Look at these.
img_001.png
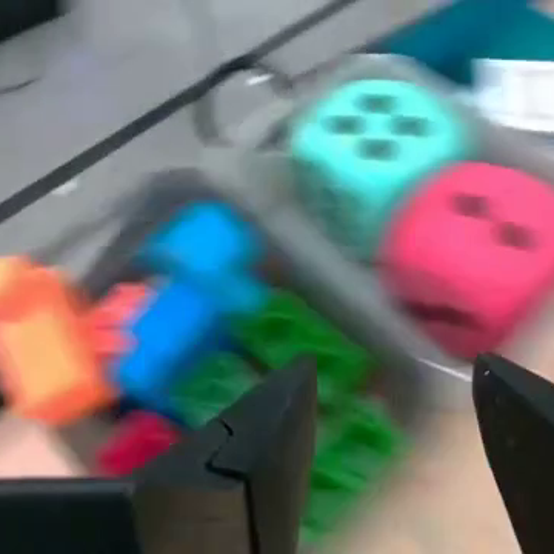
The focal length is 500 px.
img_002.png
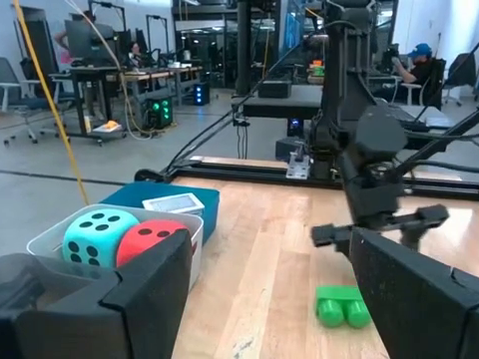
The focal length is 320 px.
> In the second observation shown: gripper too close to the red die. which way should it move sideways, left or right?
right
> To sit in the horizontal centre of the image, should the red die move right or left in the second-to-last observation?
left
